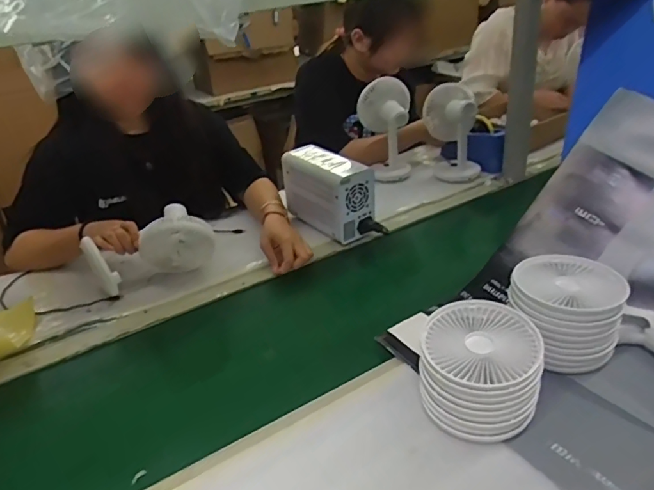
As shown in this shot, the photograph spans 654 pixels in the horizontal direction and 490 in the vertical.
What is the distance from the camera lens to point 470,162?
121.9cm

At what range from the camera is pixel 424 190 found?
1266 millimetres

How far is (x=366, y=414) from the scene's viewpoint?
606 millimetres

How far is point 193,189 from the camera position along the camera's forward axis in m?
1.143

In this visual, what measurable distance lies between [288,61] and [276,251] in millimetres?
2137

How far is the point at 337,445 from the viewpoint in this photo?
0.576 metres

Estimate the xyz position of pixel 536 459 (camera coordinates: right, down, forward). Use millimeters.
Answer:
(229, 234, 539)

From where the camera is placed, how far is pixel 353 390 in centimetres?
64.3

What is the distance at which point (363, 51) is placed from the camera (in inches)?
52.02

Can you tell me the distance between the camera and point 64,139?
1.054 meters

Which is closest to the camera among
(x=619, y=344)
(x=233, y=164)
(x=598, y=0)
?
(x=619, y=344)

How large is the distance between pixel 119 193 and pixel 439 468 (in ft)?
2.951

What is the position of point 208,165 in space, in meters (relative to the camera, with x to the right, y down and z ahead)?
(-0.275, -0.183, 1.147)

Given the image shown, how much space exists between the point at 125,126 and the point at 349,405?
763 millimetres

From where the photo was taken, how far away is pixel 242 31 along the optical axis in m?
2.428

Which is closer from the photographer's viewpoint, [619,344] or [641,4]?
[619,344]

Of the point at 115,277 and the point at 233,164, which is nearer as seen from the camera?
the point at 115,277

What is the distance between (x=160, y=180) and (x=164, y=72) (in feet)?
0.767

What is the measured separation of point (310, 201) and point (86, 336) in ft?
1.599

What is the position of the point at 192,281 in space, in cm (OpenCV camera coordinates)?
(-25.0, 6.7, 91.6)

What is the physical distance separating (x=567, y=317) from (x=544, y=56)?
4.808ft

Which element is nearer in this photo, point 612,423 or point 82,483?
point 612,423

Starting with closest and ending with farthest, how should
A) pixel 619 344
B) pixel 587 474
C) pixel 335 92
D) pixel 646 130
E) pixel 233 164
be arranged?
pixel 587 474, pixel 619 344, pixel 646 130, pixel 233 164, pixel 335 92
